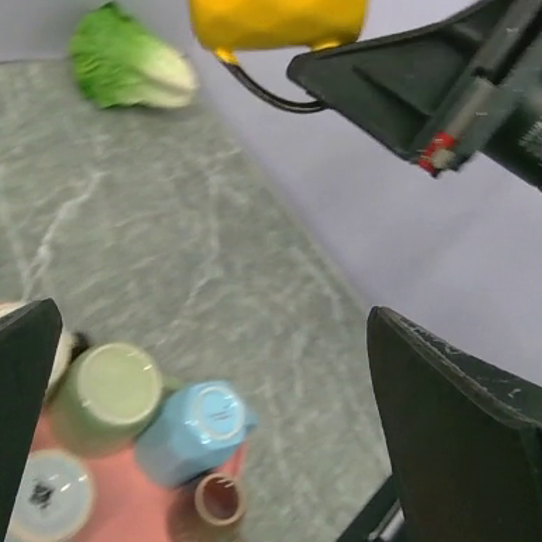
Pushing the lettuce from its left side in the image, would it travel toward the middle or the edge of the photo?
the middle
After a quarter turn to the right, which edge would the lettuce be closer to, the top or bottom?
top
